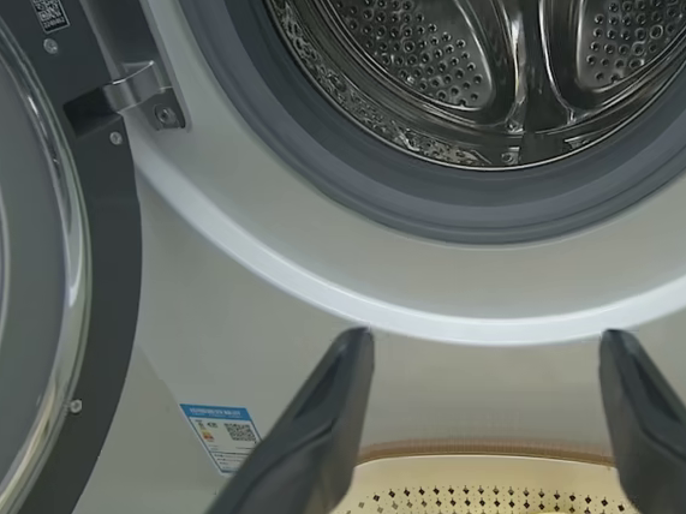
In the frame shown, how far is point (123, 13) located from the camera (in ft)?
1.13

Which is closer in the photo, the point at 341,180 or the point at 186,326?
the point at 341,180

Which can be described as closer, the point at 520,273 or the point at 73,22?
the point at 73,22

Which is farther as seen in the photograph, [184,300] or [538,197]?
[184,300]

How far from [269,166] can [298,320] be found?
118mm

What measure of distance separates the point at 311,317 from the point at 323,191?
0.325 feet

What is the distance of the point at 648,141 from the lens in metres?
0.31

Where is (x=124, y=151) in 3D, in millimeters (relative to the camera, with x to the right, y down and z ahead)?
(-117, -57, 359)

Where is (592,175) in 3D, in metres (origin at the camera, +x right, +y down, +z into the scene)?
(0.149, -0.049, 0.337)

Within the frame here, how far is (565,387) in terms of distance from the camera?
0.42m

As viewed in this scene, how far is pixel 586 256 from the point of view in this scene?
368mm

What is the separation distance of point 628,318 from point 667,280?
36 millimetres

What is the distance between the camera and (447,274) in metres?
0.41

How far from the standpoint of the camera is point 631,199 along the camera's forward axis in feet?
1.09

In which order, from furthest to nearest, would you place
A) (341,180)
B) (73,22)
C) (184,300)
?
(184,300) > (341,180) > (73,22)

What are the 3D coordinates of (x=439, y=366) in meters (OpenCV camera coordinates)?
(0.071, 0.083, 0.439)

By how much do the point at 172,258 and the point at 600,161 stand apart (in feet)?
0.98

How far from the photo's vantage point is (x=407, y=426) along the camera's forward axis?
491 mm

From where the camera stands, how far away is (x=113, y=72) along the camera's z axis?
356 mm

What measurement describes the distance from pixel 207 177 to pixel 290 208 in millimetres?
55

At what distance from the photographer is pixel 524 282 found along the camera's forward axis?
1.300ft

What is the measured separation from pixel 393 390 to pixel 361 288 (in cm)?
9.1

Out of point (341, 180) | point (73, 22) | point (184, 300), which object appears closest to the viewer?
point (73, 22)
